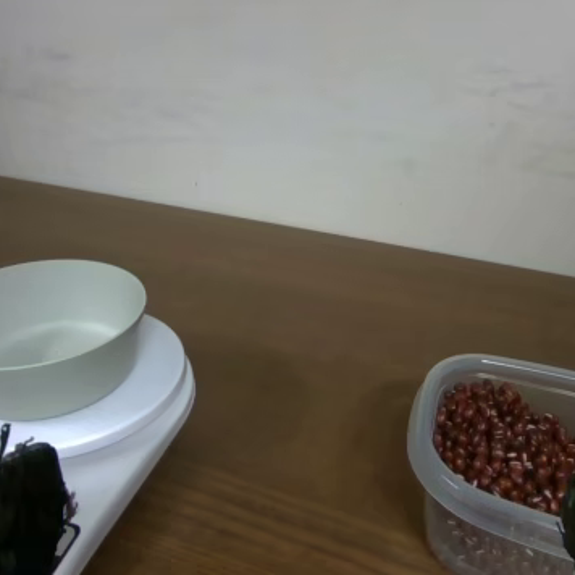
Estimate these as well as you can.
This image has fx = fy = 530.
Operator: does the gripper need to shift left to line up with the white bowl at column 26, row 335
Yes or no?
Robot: Yes
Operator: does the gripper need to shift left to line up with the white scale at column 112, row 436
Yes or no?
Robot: Yes
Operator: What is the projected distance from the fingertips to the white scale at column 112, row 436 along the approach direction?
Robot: Roughly 15.4cm.
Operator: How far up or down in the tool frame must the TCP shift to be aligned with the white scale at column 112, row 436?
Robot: It's 12.5cm down.
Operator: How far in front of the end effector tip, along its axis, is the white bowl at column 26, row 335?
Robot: Around 23.0cm forward.
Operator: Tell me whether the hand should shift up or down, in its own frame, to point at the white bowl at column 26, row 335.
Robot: Shift down.
